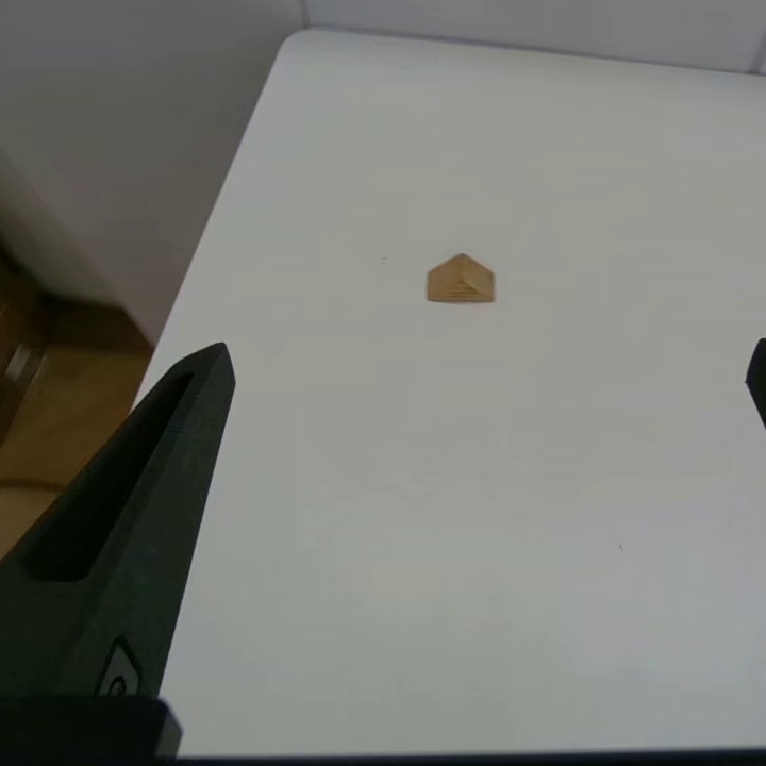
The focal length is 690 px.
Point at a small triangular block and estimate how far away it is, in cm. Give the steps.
Position in the image: (462, 278)
Edge pixels: (428, 278), (493, 278)
Size in pixels = 493 − 428 = 65 px
Physical size ≈ 4.6 cm
Distance = focal length × physical size / size in pixels = 690 × 4.6 / 65 = 48.8 cm
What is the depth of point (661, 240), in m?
0.510
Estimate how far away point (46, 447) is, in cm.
121.6
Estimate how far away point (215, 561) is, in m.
0.404
